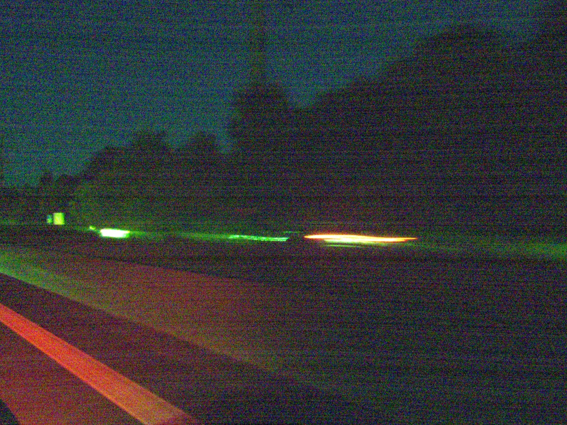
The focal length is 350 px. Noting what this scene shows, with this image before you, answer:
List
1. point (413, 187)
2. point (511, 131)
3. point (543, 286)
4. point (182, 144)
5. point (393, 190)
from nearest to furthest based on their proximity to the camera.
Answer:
point (543, 286) < point (511, 131) < point (413, 187) < point (393, 190) < point (182, 144)

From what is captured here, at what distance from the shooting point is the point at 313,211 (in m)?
30.7

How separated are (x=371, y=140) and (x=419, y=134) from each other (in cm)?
441

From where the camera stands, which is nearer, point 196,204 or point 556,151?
point 556,151

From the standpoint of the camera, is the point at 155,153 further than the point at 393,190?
Yes

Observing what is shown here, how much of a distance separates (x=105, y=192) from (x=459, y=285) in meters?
64.1

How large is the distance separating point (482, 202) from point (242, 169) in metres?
23.1

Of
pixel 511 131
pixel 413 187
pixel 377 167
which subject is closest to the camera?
pixel 511 131

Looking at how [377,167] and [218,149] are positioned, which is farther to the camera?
[218,149]

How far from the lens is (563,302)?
7.74 ft

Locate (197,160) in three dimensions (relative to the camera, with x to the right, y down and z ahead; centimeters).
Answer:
(-1155, -677, 4651)

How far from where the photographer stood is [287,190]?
111 ft

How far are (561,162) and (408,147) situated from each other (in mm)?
9722

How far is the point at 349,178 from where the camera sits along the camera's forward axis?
97.1ft

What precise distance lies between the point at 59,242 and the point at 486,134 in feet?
77.9

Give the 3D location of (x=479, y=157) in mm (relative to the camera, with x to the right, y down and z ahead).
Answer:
(11738, -3250, 22096)

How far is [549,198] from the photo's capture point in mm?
19687

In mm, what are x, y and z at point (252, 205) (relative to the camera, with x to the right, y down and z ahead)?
(-3215, -652, 36478)

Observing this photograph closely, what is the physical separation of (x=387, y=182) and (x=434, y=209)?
5167 mm

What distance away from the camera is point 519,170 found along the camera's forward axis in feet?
80.1

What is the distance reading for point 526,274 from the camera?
8.94 ft

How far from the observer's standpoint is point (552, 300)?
241cm

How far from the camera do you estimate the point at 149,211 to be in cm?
5014
